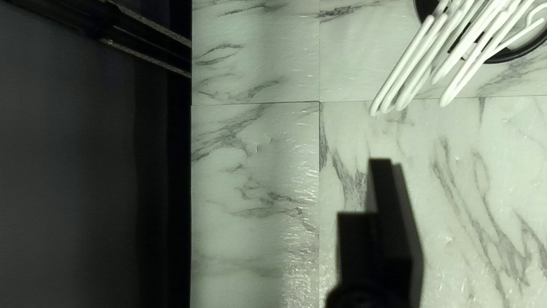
<question>Guess how far the surface at column 128, row 202 is from the lens.</question>
<answer>32.6 in</answer>
<question>Next, the distance between the surface at column 509, row 199 and the surface at column 200, row 294.</question>
<answer>14.5 in</answer>
<question>is the surface at column 509, row 199 closer than 50 in to the camera
Return a boolean.</question>
<answer>true</answer>
<question>What's nearer the camera in this picture, the surface at column 143, row 82 or the surface at column 424, row 214?</question>
<answer>the surface at column 424, row 214</answer>
<question>need distance the surface at column 143, row 82 to the surface at column 38, row 303</question>
<answer>13.6 in</answer>
<question>Depth to the surface at column 200, row 294, please.</question>
<answer>29.1 in</answer>
<question>How far away from the viewer does the surface at column 38, row 303 sit?</question>
<answer>25.8 in</answer>
